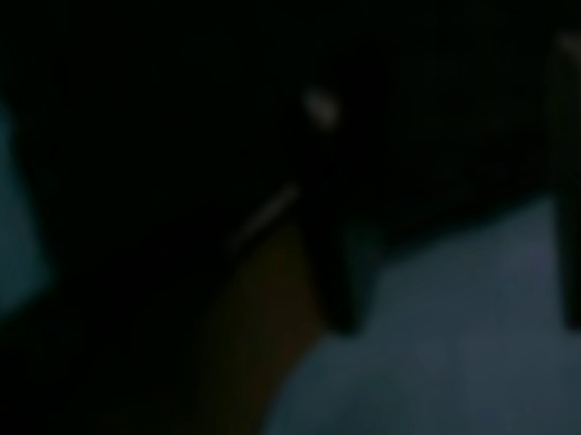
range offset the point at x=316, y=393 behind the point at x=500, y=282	3.5 cm.
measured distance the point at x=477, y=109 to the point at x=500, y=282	4.4 cm.
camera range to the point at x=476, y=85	17.0 cm.
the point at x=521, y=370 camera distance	17.2 cm.
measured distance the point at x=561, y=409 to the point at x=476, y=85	8.4 cm.
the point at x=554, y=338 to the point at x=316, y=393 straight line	7.2 cm.
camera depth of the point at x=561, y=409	16.7 cm.
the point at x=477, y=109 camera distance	17.0 cm.
